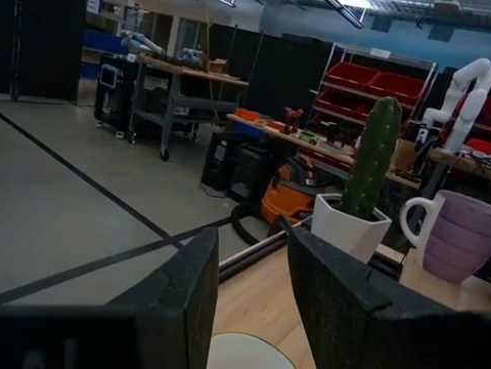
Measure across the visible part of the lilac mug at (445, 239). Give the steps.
Actual size ≈ 11.5 cm
Endpoints: (429, 272), (467, 197)
Apparent size = √((467 − 429)² + (272 − 197)²) = 84 px
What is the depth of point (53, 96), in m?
4.698
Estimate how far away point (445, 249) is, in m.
0.420
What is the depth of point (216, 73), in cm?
466.0
